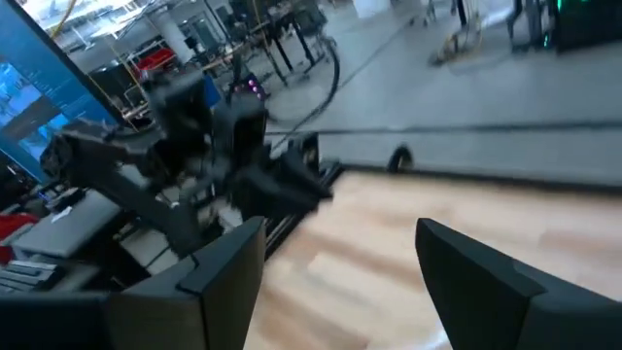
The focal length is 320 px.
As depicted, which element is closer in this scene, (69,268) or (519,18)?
(69,268)

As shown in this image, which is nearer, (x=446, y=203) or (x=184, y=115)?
(x=184, y=115)

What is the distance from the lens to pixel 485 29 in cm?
319.1

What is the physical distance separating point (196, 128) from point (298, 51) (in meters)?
5.84

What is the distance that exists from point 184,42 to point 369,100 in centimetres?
371.4

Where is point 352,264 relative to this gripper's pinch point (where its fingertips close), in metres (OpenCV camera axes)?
(0.061, 0.133, 0.435)

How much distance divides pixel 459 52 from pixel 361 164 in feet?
10.47

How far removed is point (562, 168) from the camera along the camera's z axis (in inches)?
62.50

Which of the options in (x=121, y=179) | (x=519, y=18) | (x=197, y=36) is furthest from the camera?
(x=197, y=36)

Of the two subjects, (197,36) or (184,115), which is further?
(197,36)

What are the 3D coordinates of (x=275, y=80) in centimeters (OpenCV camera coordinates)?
(-64.0, -174.5, 569.4)

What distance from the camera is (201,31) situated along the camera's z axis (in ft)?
17.63

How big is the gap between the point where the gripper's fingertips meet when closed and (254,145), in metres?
0.25

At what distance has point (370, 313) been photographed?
0.46 meters

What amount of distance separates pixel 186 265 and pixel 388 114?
3014 mm

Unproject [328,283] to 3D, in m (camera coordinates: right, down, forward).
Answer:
(0.031, 0.181, 0.537)

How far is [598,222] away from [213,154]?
0.49 metres

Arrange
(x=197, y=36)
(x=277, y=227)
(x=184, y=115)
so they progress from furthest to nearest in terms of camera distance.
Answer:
(x=197, y=36) > (x=277, y=227) > (x=184, y=115)

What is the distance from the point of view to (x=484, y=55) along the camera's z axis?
297.2cm

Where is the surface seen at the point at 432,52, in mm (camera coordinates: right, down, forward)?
(1396, -1431, 3599)

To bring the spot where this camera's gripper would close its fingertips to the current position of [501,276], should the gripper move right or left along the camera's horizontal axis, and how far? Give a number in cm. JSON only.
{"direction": "right", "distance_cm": 2.9}

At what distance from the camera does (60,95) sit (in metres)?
0.80

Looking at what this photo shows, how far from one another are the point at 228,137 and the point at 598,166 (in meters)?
1.88

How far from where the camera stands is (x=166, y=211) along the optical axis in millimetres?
538

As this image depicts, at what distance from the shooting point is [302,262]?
1.991 feet

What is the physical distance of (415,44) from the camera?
4065 millimetres

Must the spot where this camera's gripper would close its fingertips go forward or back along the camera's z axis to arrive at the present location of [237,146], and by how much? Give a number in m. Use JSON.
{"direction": "forward", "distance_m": 0.212}
